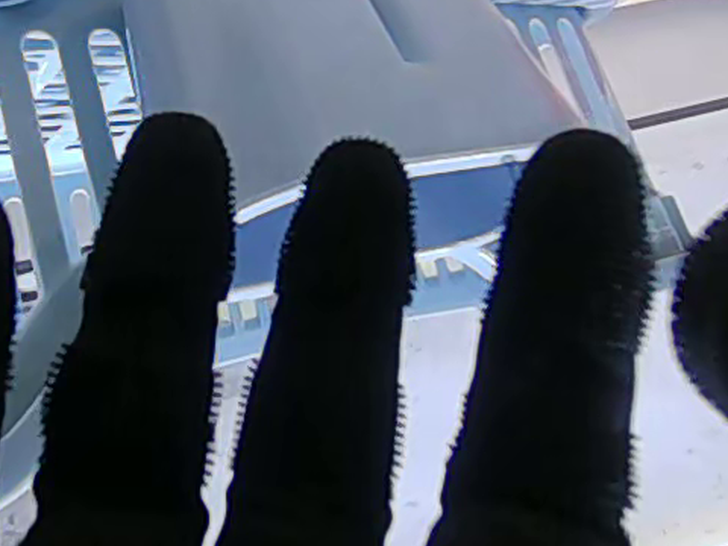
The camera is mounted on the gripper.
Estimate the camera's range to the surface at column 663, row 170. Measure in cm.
69.4
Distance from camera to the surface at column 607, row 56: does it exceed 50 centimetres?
Yes.
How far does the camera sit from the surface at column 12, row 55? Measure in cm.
22.0
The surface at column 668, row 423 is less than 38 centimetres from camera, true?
No.
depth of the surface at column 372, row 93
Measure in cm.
19.7
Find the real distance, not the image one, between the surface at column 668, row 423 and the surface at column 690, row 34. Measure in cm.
32.2
